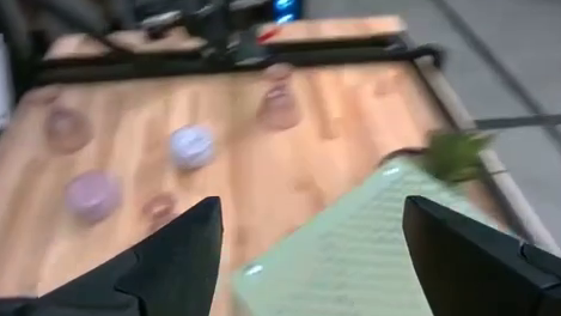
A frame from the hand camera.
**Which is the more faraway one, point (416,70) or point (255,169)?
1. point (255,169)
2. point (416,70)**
2.

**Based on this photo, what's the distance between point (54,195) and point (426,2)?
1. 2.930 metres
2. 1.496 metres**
1.

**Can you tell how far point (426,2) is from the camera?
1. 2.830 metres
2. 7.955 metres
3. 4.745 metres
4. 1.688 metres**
1.

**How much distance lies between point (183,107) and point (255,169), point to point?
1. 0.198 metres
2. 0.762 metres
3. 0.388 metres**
1.

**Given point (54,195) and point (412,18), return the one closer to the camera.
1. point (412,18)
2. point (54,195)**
2.

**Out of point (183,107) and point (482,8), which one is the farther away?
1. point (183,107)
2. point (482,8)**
2.

